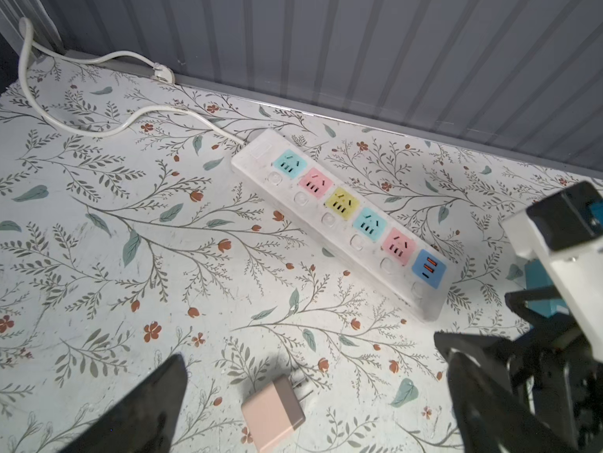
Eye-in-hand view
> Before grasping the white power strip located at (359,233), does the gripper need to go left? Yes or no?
No
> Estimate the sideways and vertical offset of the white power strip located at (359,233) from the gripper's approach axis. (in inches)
Right by 2.1 in and down by 2.7 in
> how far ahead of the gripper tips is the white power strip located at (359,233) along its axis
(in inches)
About 8.4 in
